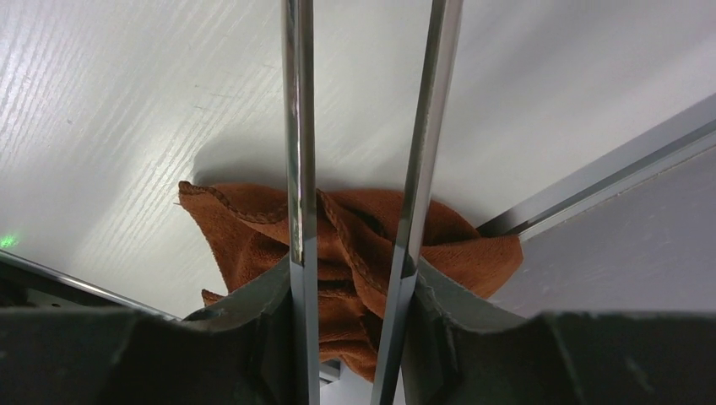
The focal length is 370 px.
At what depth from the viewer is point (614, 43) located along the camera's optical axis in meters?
0.146

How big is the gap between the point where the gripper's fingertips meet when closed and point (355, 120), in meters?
0.061

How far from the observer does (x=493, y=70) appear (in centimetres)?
15.5

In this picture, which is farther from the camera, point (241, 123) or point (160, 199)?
point (160, 199)

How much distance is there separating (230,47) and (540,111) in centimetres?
14.0

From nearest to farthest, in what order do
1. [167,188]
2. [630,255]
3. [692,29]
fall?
[692,29], [167,188], [630,255]

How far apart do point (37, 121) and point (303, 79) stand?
0.173 meters

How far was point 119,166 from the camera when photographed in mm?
192

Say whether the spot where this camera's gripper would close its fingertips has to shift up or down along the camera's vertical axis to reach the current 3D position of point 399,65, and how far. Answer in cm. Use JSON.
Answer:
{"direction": "up", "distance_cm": 7.5}

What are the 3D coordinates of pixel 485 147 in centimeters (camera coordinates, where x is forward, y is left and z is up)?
(18.2, -6.4, 2.8)

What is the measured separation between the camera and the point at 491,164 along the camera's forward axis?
0.621ft

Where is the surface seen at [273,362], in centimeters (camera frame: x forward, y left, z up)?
(7.1, 1.6, -3.1)

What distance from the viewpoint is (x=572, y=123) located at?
172 millimetres

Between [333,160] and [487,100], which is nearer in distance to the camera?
[487,100]

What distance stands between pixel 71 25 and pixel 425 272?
0.544 ft

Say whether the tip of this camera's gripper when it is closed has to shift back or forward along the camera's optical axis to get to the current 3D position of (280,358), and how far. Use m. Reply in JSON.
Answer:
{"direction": "back", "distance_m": 0.072}

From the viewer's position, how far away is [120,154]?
18.7cm

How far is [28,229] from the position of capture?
0.750 ft

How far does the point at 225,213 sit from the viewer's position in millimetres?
199

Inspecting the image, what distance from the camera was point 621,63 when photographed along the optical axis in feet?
0.499

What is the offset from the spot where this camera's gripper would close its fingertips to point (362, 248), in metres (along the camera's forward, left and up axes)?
(0.034, -0.005, -0.006)

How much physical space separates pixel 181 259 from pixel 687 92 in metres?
0.293

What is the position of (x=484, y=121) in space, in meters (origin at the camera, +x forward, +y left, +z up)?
(0.172, -0.061, 0.039)

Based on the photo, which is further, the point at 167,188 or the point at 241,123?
the point at 167,188

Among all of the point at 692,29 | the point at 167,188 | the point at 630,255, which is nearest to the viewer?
the point at 692,29

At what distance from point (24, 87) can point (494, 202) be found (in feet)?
0.780

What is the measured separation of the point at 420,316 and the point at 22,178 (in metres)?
0.234
